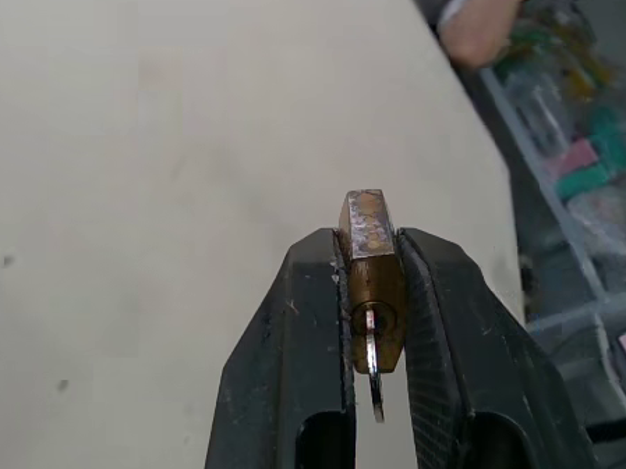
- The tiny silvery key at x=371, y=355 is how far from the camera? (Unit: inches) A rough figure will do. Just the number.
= 4
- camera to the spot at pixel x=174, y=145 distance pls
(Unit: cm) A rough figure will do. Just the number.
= 18
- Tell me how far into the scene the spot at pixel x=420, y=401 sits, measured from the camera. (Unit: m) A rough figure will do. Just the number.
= 0.08
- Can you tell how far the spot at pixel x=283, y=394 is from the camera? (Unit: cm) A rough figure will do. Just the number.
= 6
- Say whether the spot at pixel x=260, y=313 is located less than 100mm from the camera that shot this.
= yes
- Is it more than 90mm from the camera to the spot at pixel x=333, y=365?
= no
